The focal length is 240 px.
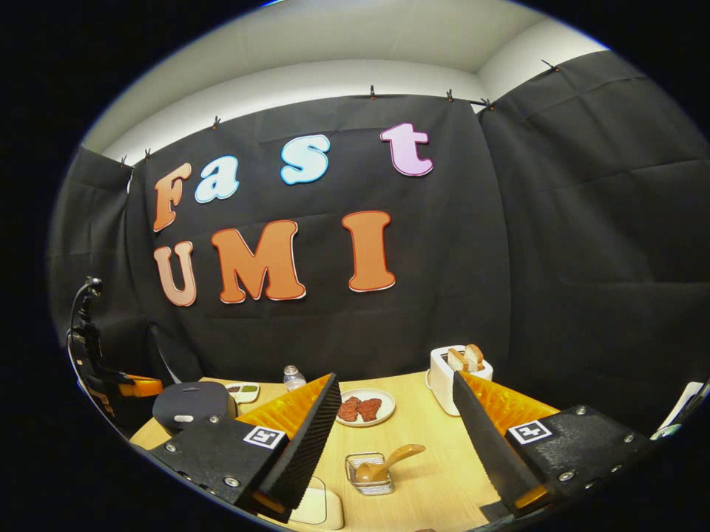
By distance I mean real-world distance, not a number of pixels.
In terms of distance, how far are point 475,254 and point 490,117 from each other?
30.80 inches

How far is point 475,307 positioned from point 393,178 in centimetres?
64.6

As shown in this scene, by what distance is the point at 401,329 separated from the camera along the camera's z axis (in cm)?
83.0

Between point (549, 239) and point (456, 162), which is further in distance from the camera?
point (456, 162)

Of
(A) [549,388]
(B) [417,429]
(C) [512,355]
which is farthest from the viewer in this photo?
(C) [512,355]

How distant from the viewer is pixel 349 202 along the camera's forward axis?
0.806m

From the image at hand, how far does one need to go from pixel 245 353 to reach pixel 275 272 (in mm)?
419

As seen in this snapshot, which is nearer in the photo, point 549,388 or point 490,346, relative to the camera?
point 549,388

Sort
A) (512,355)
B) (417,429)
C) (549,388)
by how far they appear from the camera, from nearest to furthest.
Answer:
1. (417,429)
2. (549,388)
3. (512,355)

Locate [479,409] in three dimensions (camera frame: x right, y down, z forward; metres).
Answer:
(0.057, 0.081, 0.083)

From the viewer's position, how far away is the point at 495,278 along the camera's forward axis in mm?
814

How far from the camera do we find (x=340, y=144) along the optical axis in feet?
2.617

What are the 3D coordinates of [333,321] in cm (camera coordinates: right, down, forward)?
(-8.0, 22.7, 83.1)

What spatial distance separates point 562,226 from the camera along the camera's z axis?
53.8 centimetres

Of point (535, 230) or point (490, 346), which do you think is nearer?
point (535, 230)

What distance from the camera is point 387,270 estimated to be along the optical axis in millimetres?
821

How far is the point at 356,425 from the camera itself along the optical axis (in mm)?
504

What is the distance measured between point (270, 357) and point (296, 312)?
0.264m

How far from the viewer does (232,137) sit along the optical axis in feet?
2.627

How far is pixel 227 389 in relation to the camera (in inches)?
28.75

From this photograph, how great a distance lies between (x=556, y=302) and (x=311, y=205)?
0.943 m

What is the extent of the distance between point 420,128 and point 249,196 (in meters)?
0.748

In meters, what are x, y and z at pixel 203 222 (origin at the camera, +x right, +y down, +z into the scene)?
(-0.635, -0.204, 0.815)
